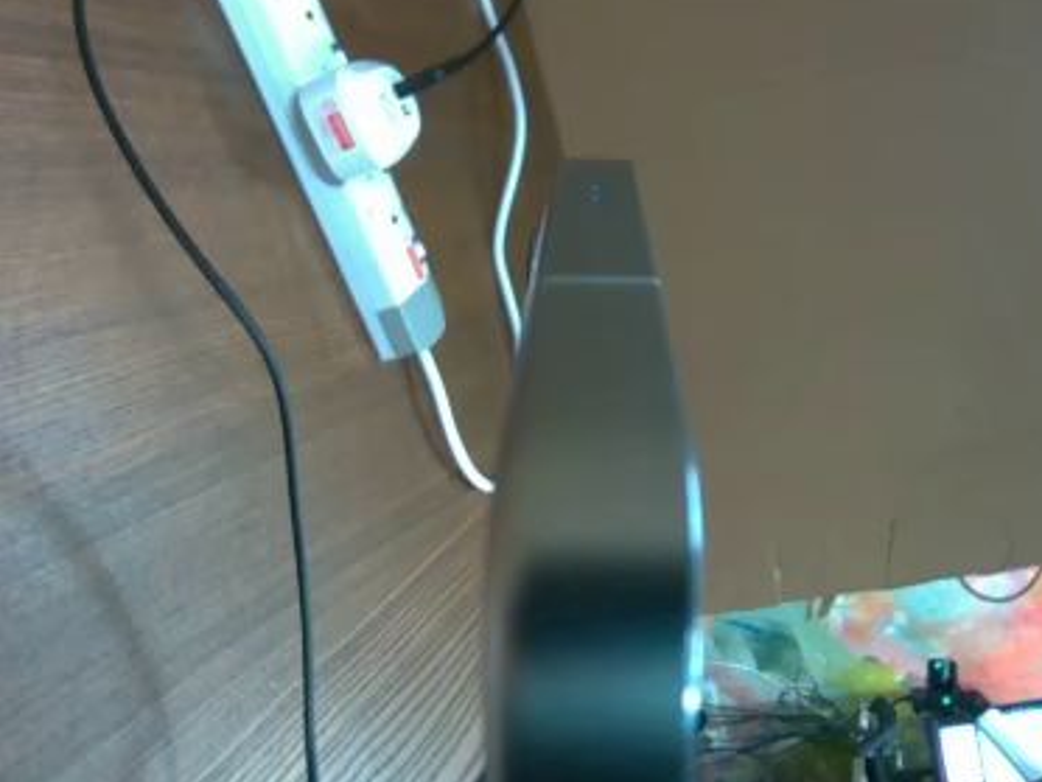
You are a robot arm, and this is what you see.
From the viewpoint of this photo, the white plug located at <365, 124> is 435mm away.
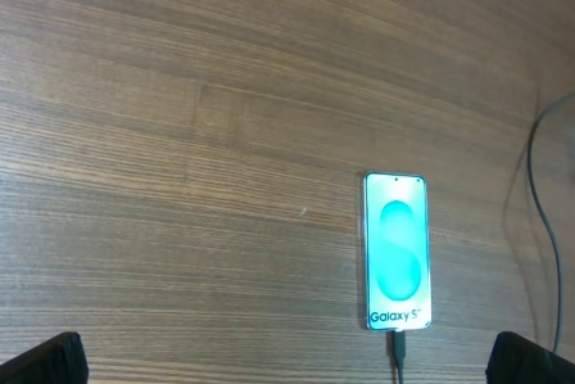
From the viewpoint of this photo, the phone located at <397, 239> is 393mm away.
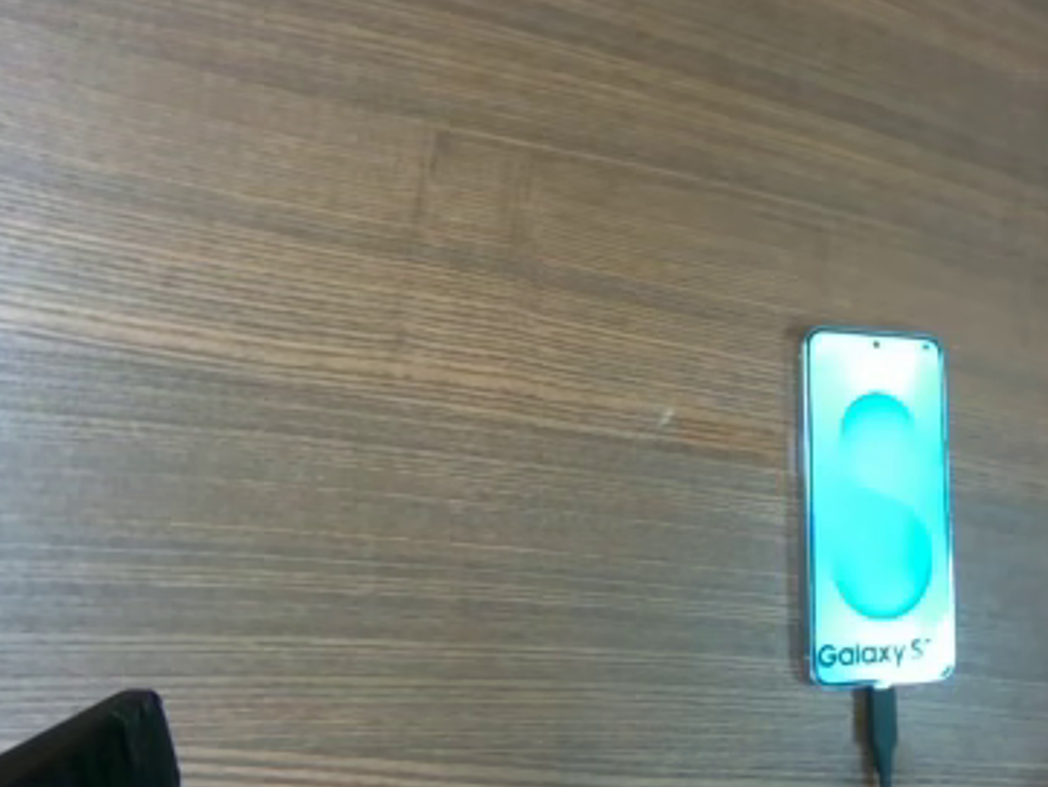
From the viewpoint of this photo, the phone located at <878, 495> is 392mm away.
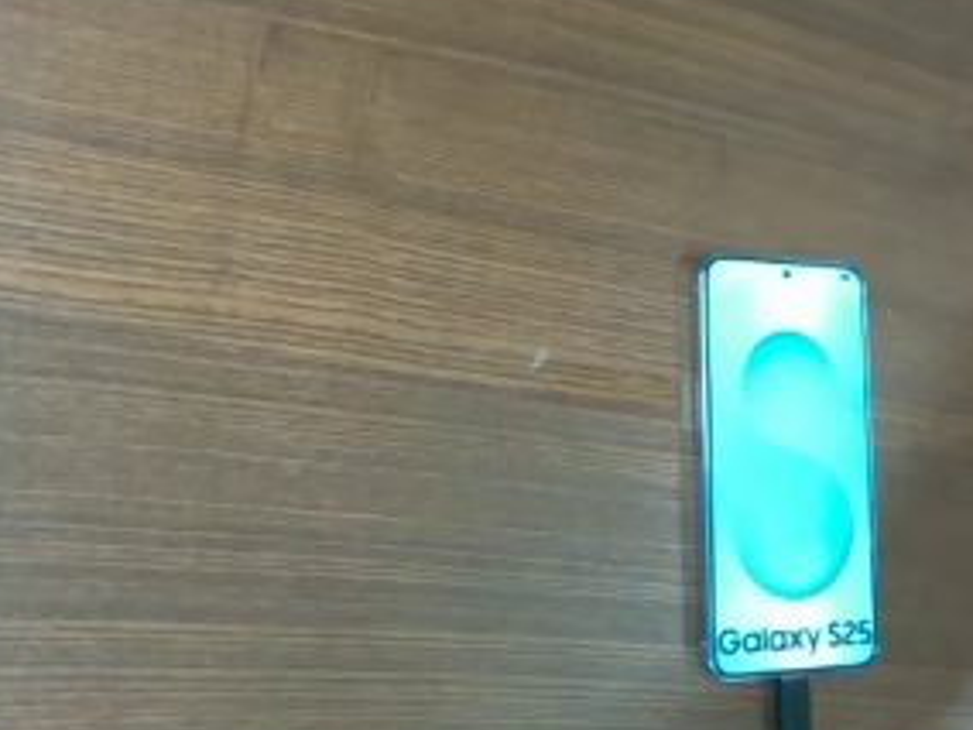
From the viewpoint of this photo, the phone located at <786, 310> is 398mm away.
